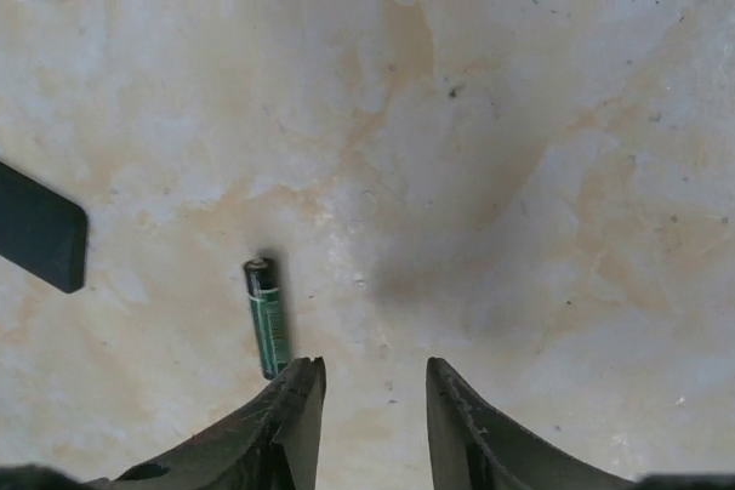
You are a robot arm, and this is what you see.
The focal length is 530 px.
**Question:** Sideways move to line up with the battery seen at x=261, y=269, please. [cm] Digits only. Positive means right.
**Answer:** -3.5

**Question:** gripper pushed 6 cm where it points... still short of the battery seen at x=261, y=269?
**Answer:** no

